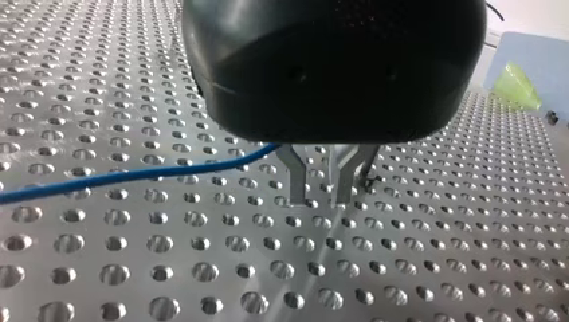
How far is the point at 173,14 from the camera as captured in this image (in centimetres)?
45.3

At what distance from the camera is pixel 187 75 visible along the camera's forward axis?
298 millimetres

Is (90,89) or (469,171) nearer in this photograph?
(90,89)

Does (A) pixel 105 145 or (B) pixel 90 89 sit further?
(B) pixel 90 89

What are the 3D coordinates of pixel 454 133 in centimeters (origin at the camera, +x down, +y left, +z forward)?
(-3.6, -14.6, 36.2)

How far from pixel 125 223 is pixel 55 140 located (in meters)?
0.064

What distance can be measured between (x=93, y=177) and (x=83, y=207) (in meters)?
0.017

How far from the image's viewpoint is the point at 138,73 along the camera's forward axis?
27.5 centimetres

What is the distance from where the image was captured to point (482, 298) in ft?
0.555

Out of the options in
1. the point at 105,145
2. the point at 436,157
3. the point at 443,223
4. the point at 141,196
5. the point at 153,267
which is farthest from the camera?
the point at 436,157

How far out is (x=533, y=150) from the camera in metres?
0.387

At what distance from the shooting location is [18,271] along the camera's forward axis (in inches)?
4.66

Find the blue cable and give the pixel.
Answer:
(134, 176)

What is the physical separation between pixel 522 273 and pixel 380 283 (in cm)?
8.4

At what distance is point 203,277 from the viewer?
138 mm

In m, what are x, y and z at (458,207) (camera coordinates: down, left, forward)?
(0.019, -0.098, 0.236)

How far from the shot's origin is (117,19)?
0.371 meters

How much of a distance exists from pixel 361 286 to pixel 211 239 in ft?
0.195
